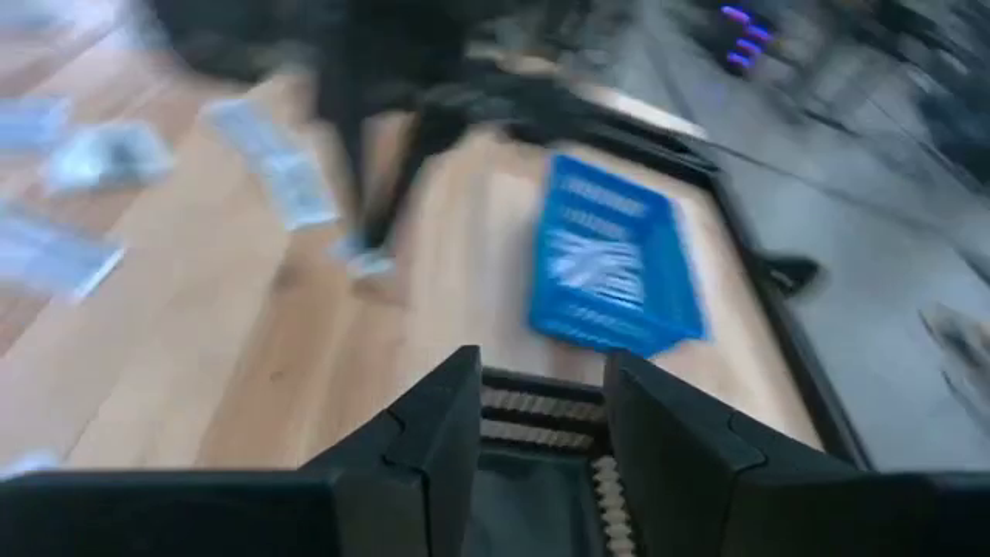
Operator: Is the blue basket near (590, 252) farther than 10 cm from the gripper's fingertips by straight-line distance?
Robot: yes
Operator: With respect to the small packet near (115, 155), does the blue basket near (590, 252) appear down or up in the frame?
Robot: down
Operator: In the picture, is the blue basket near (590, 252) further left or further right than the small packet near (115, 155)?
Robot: right
